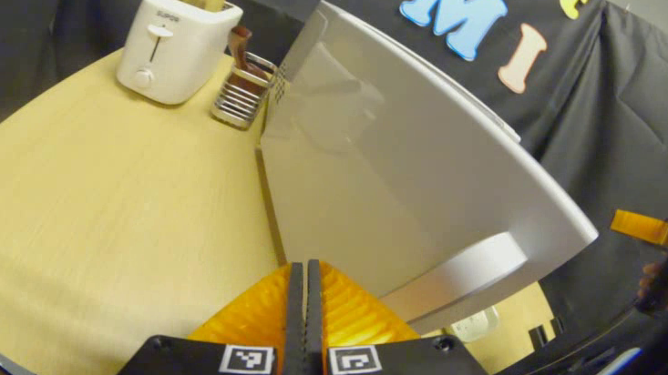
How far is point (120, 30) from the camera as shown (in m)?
0.497

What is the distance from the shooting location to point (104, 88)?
13.16 inches

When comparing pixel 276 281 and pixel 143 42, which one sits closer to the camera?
pixel 276 281

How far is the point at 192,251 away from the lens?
0.903 ft

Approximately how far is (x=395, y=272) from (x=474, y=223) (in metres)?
0.063

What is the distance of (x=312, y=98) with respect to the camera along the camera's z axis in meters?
0.329

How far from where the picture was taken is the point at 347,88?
26.9 centimetres

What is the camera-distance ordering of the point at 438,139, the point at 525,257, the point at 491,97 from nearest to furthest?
the point at 525,257 → the point at 438,139 → the point at 491,97

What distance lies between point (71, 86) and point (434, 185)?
50.7 cm

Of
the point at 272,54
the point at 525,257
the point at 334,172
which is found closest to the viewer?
the point at 525,257

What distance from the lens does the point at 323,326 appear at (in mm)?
100

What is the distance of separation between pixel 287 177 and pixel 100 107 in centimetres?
30.6

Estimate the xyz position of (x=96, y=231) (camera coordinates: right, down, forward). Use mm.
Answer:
(-229, 61, 215)

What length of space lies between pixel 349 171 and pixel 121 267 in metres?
0.236

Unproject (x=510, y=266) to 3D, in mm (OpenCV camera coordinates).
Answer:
(84, 46, 116)

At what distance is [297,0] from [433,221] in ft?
2.435

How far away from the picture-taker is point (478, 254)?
0.123 meters

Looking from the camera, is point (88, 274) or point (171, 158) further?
point (171, 158)

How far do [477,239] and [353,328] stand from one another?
0.274 feet

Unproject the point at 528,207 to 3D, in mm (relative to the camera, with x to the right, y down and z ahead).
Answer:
(95, 15, 121)

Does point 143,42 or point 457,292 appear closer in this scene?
point 457,292

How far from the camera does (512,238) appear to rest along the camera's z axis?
12.5cm

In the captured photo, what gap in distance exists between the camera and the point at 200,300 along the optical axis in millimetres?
242
